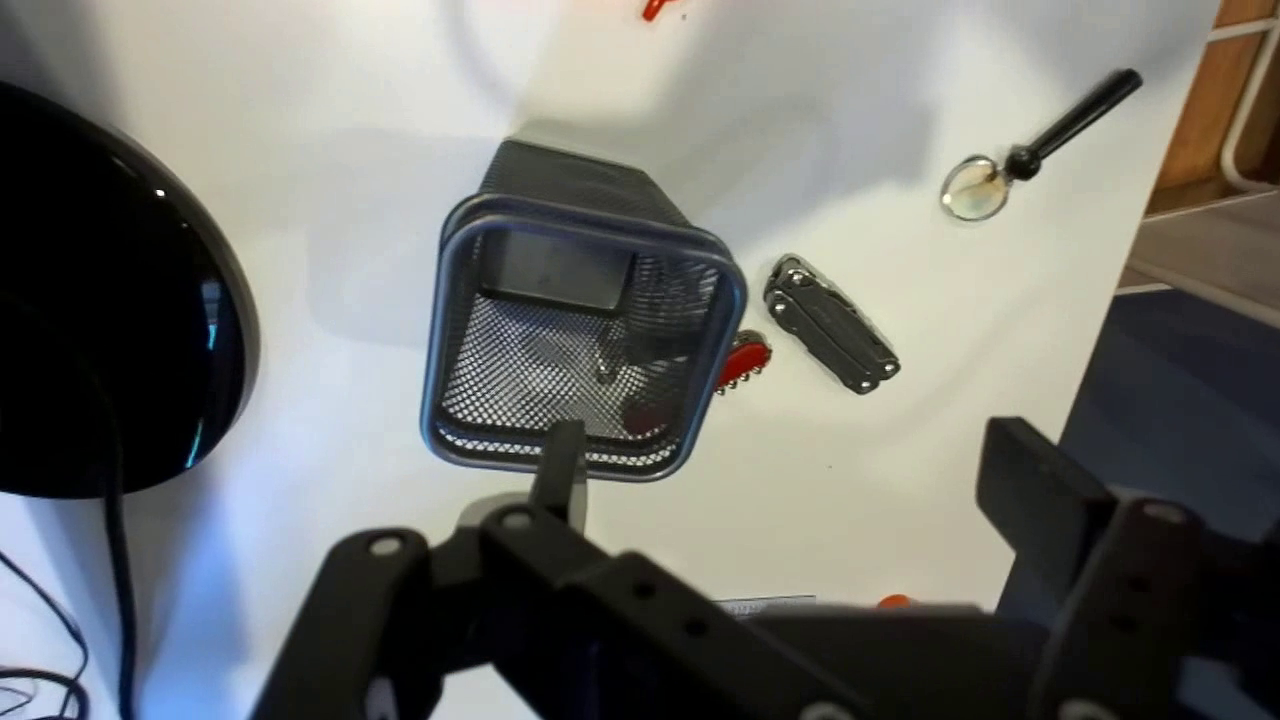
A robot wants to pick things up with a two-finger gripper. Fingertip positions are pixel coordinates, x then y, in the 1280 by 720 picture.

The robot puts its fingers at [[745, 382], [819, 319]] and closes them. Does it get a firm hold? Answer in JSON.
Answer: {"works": false, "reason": "finger_hits_object"}

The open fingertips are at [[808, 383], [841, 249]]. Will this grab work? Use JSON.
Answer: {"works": true}

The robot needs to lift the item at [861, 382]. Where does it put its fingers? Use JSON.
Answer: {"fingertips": [[788, 356], [866, 288]]}

